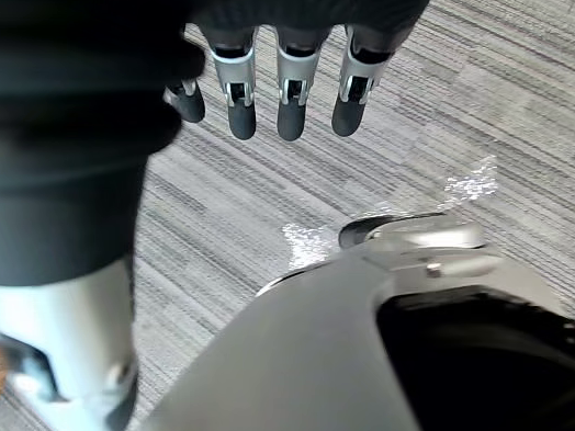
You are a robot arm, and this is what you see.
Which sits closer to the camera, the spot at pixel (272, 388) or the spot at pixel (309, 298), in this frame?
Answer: The spot at pixel (272, 388).
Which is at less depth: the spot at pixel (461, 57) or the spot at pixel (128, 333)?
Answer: Pretty sure it's the spot at pixel (128, 333).
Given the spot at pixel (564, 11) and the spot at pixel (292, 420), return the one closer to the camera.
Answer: Going with the spot at pixel (292, 420).
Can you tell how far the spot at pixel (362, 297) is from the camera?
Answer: About 0.116 m.
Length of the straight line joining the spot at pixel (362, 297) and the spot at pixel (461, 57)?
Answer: Just about 0.624 m.
